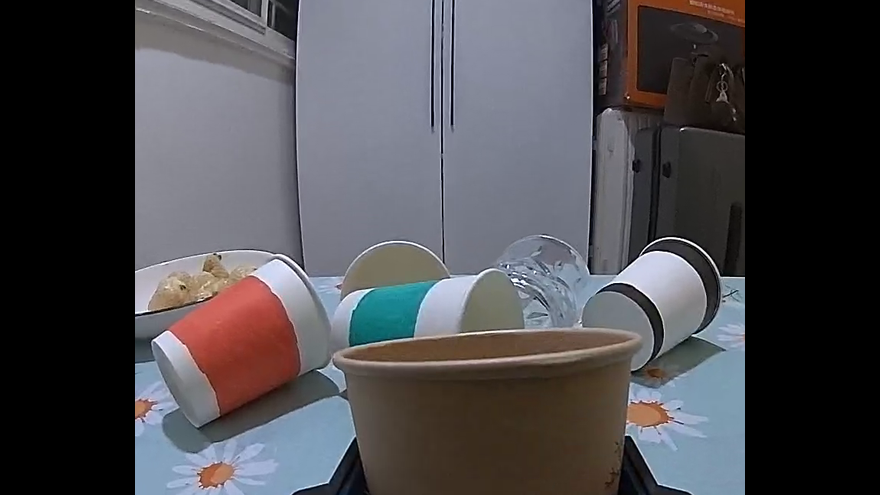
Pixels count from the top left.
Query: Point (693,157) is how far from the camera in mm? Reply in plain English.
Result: Looking through the camera, point (693,157) is about 1024 mm away.
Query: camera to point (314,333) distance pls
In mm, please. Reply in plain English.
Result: Point (314,333) appears at a camera distance of 256 mm.
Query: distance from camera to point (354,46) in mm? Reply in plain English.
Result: The z-distance from the camera to point (354,46) is 1504 mm.
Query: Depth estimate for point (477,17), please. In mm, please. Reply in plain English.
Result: The range from the camera to point (477,17) is 1467 mm.
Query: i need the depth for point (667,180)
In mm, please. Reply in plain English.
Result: By my estimate, point (667,180) is 1091 mm from the camera.
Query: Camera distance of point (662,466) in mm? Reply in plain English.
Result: Point (662,466) sits 179 mm from the camera.
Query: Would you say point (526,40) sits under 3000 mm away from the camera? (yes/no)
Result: Yes.
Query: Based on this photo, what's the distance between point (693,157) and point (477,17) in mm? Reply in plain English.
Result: A string stretched from point (693,157) to point (477,17) would measure 859 mm.
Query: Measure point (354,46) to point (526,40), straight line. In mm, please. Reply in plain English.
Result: Point (526,40) lies at a distance from point (354,46) of about 571 mm.
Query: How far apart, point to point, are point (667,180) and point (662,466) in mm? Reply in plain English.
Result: The vector from point (667,180) to point (662,466) has a length of 1061 mm.
